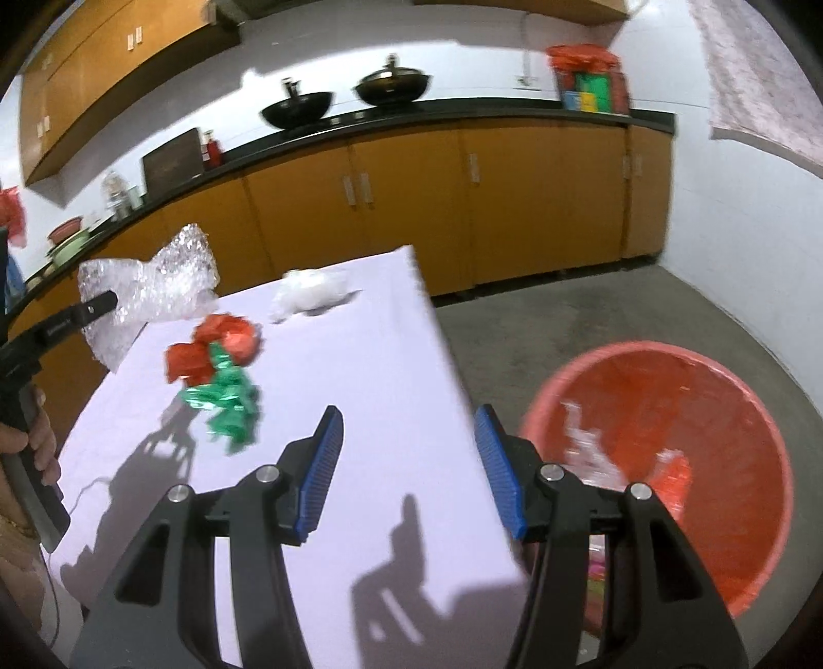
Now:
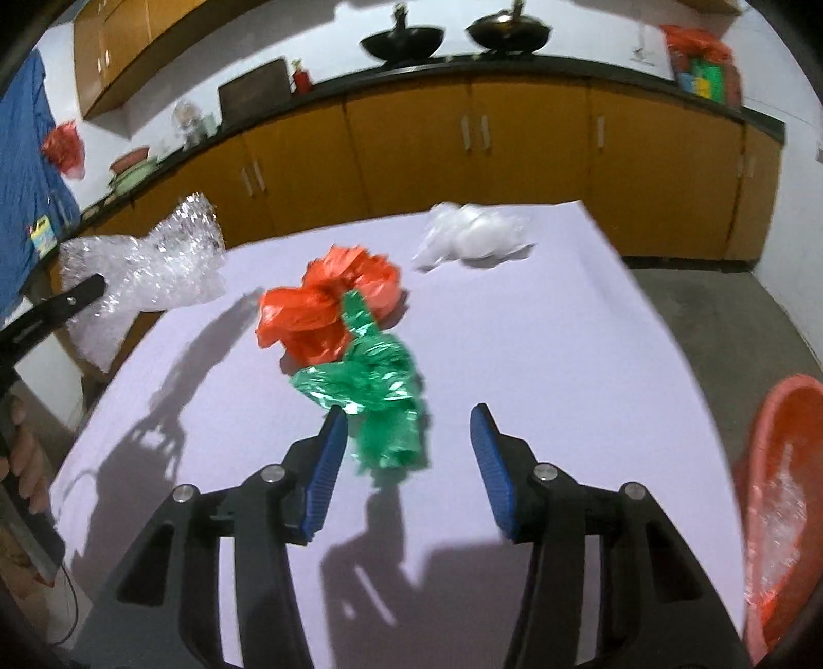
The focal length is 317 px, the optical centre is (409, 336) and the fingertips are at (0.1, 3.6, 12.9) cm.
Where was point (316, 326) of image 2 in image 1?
[199, 365]
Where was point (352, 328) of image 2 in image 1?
[217, 365]
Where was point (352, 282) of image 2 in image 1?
[220, 336]
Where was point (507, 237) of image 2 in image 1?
[331, 290]
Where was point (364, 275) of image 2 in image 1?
[228, 331]
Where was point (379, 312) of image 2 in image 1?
[238, 354]
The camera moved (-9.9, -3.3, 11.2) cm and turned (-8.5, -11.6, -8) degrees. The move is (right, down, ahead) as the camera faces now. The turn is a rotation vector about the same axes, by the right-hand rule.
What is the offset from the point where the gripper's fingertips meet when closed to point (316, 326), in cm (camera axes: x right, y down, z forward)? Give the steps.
Match in image 1: (199, 365)
Lens distortion: too large to triangulate
Depth by eye ≈ 20.9 cm
Right of the camera ≈ -6.4 cm
Down from the camera ≈ -0.7 cm
Offset = (right, down, depth) − fingertips = (-6.4, -0.7, 20.9) − (0.1, 3.6, 12.9) = (-6.5, -4.3, 8.0) cm
Between the fingers? no
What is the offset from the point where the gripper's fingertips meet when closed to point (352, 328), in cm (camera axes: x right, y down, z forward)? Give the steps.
Match in image 1: (217, 365)
Lens distortion: too large to triangulate
Depth by eye ≈ 20.4 cm
Right of the camera = (x − centre x) × depth ÷ focal length = (352 − 409) × 20.4 ÷ 317 = -3.7 cm
Down from the camera = (y − centre y) × depth ÷ focal length = (328 − 336) × 20.4 ÷ 317 = -0.5 cm
Offset = (right, down, depth) − fingertips = (-3.7, -0.5, 20.4) − (0.1, 3.6, 12.9) = (-3.8, -4.1, 7.5) cm
Between the fingers? no
